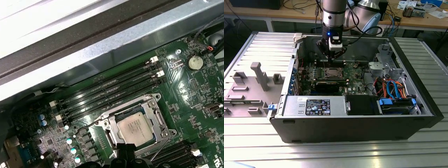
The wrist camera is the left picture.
The cover near x=158, y=121 lies at roughly 21.5 cm from the camera.
The estimated distance from the cover near x=158, y=121 to pixel x=188, y=25 is 12.7 cm.
The scene depth at pixel x=190, y=118 is 21.9 cm.
The distance from the camera to pixel x=182, y=118 is 22.0 cm.
For pixel x=26, y=6 versus pixel x=188, y=25, closer to the camera is pixel x=188, y=25.
Pixel x=182, y=118 and the cpu near x=134, y=126 sit about 7.0 cm from each other.
Taking depth into account, pixel x=26, y=6 and pixel x=12, y=105 are 17.4 cm apart.
